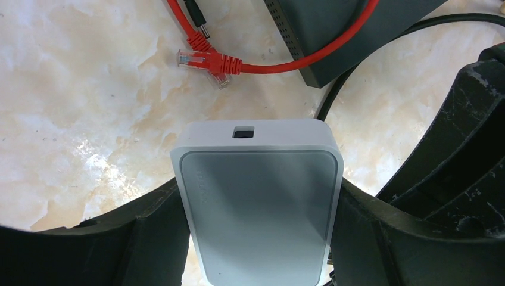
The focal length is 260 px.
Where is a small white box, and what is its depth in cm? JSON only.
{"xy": [258, 168], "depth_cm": 10.2}
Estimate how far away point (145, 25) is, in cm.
17.6
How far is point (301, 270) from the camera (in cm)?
13.5
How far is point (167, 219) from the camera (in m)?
0.099
